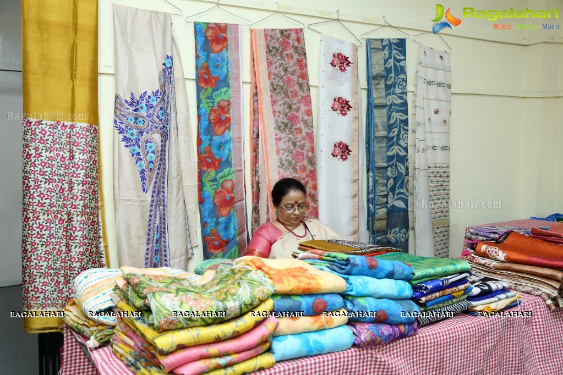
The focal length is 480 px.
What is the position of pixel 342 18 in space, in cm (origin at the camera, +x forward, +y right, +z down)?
(360, 46, -127)

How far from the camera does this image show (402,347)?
1471 millimetres

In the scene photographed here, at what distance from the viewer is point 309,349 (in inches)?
50.7

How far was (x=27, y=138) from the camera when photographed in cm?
255

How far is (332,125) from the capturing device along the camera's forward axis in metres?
3.51

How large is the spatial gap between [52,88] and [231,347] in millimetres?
2037

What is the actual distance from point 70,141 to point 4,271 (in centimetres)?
344

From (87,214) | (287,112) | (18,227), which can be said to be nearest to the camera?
(87,214)

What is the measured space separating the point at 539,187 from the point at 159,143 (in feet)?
12.1

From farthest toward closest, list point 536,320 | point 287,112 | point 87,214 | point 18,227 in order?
point 18,227 → point 287,112 → point 87,214 → point 536,320

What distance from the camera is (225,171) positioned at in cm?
315

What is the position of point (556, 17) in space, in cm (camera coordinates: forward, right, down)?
(459, 263, -163)

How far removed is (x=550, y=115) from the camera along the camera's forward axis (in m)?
4.57

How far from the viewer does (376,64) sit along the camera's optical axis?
371 cm

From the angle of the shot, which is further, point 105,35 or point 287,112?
point 287,112

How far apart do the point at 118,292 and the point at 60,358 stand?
4.82 ft

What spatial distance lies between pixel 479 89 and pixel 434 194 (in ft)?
3.67

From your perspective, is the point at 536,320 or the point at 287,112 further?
the point at 287,112

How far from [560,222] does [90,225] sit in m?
2.52

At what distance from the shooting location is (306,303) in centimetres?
131

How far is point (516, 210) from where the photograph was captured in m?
4.75

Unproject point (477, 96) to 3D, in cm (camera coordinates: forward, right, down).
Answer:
(438, 180, -83)
